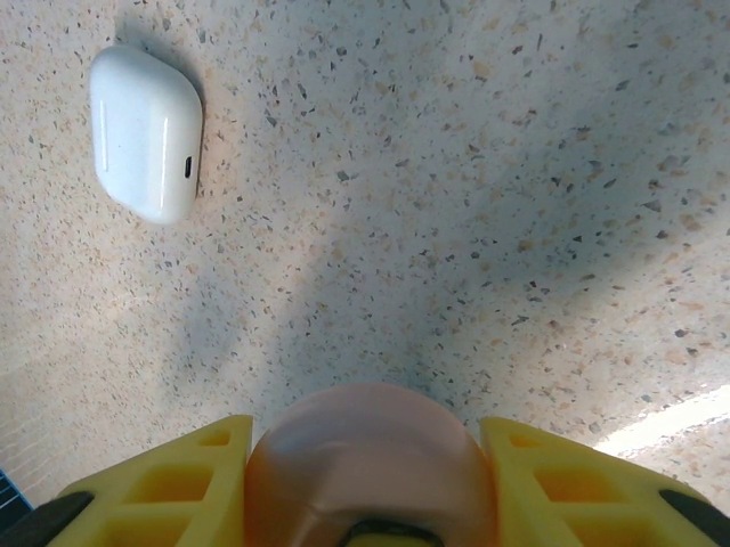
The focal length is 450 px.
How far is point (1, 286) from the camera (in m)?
0.332
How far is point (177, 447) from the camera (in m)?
0.078
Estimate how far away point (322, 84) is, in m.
0.131
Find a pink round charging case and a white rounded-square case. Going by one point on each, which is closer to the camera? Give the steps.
Pink round charging case: pixel (367, 450), depth ≈ 7.5 cm
White rounded-square case: pixel (146, 131), depth ≈ 14.9 cm
Comparison: 7.5 < 14.9
Answer: pink round charging case
